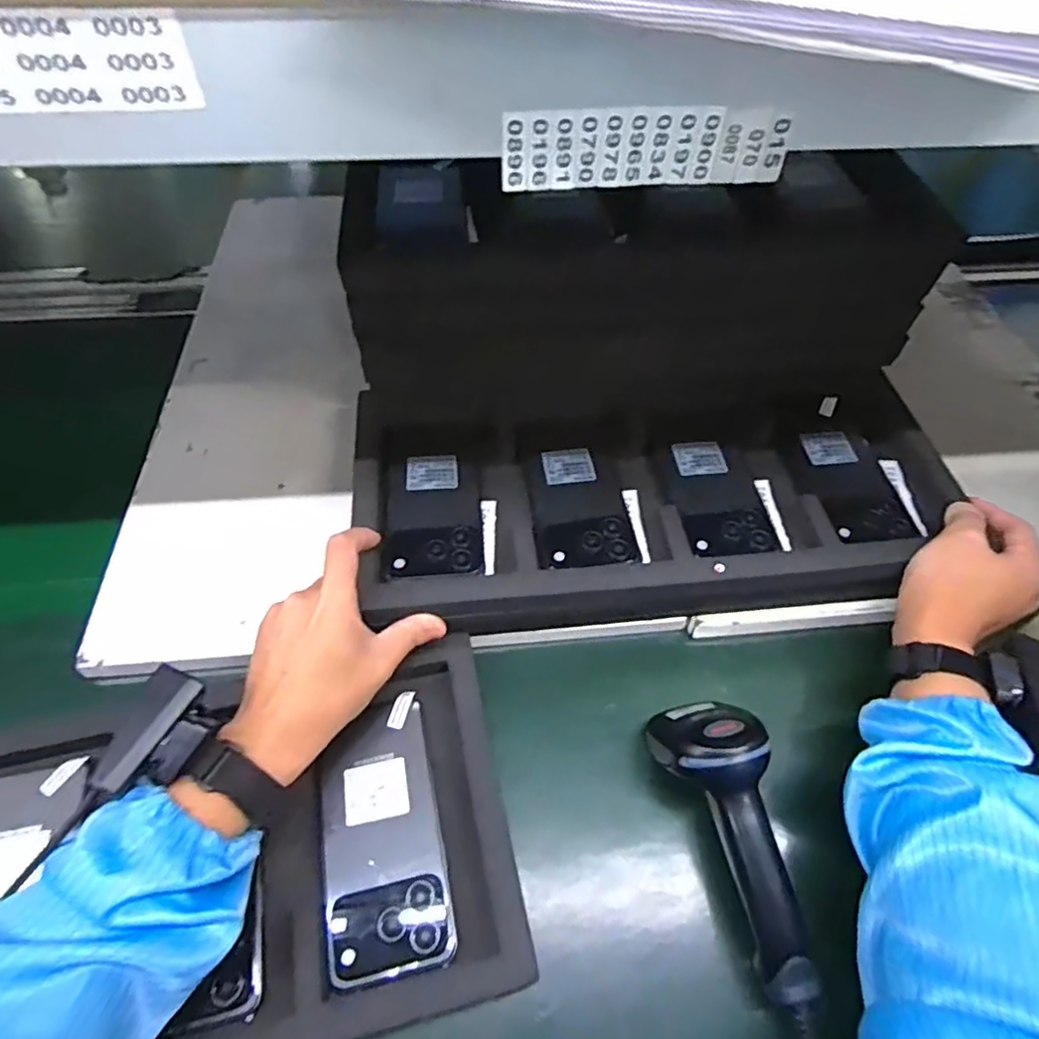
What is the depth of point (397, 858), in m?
0.40
